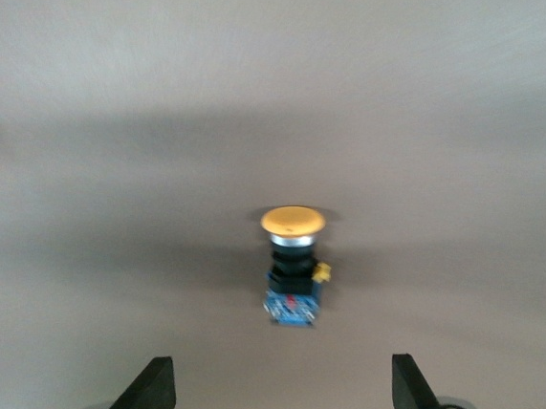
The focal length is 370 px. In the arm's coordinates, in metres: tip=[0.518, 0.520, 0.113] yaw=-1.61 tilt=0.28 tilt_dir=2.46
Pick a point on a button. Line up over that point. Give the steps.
Button: at (291, 269)
Going straight down, the gripper lands at: (317, 259)
Gap right in the image ≈ -0.016 m
Gap up in the image ≈ -0.002 m
Image right, in the arm's axes = (cos(yaw), sin(yaw)) = (cos(-1.61), sin(-1.61)) = (-0.039, -0.999)
Image up, in the arm's axes = (-sin(yaw), cos(yaw)) = (0.999, -0.039)
Move = gap right × image right + gap up × image up = -0.016 × (-0.039, -0.999) + (-0.002) × (0.999, -0.039) = (-0.001, 0.016) m
Target = tip + move = (0.518, 0.520) + (-0.001, 0.016) = (0.517, 0.536) m
Distance to move = √((-0.001)² + 0.016²) = 0.016 m
Already lined up (within 0.02 m)? 0.016 < 0.02, so yes
